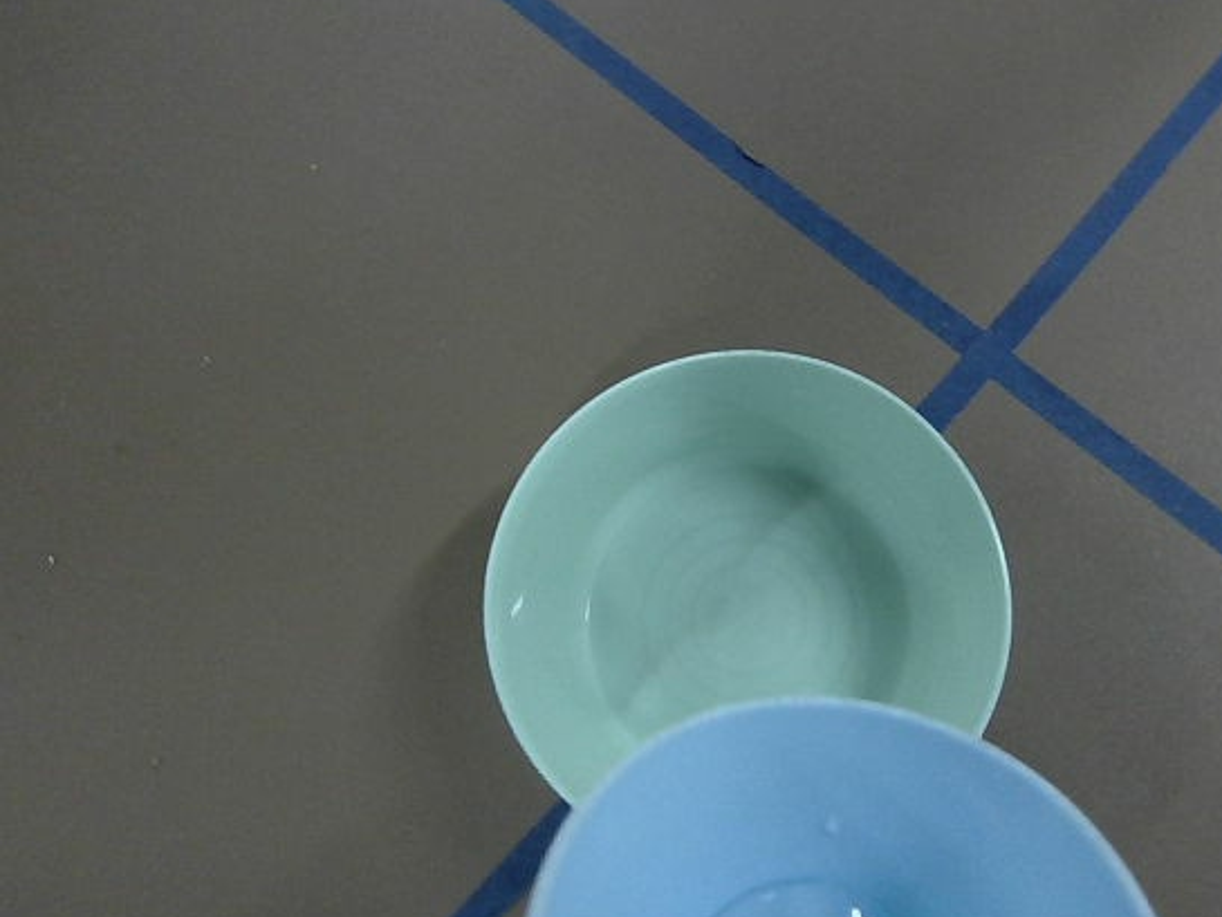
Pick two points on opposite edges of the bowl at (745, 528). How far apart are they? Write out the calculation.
Real size: about 11.7 cm
Opposite edges: (484, 603), (993, 517)
Size in pixels = sqrt((993 - 484)^2 + (603 - 517)^2) = 516 px
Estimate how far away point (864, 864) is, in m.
0.184
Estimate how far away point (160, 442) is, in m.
0.298
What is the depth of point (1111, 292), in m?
0.295
